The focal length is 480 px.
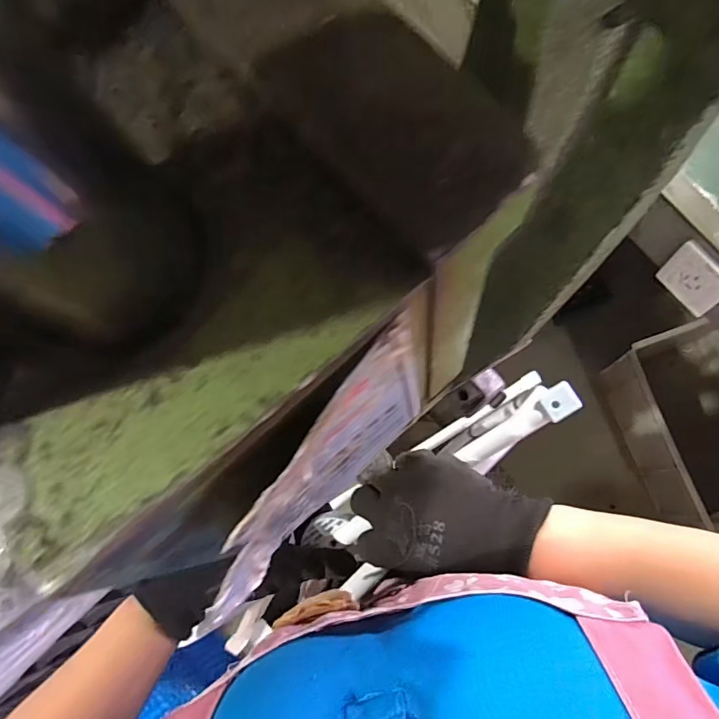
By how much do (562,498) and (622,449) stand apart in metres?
0.258

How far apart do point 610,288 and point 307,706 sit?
150.7 centimetres

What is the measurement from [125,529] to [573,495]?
5.342ft

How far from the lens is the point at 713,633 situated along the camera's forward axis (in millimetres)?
239

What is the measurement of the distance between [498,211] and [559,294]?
98 millimetres

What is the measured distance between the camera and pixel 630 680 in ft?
0.544

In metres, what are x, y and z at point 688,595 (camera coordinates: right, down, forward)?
(0.196, 0.141, 0.250)

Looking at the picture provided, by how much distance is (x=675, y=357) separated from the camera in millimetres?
1417

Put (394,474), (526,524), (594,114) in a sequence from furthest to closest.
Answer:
(394,474) > (526,524) > (594,114)

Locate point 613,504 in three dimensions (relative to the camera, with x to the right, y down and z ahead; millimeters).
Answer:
(791, 453, 1362)

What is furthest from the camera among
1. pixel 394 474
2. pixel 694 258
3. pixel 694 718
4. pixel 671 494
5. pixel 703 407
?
pixel 703 407

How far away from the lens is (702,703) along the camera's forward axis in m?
0.156

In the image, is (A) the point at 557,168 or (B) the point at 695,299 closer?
(A) the point at 557,168

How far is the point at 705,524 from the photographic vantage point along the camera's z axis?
1.098m

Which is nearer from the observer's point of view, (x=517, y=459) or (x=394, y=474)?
(x=394, y=474)

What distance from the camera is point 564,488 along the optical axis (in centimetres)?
148.5

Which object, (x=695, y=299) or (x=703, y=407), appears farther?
(x=703, y=407)

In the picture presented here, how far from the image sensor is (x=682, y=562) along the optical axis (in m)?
0.261

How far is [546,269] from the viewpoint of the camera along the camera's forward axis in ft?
0.539

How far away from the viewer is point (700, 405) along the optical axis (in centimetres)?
140.8

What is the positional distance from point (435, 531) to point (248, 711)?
14.3 cm

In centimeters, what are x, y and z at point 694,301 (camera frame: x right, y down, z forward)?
(47.8, -8.0, 64.8)

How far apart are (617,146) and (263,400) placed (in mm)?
116
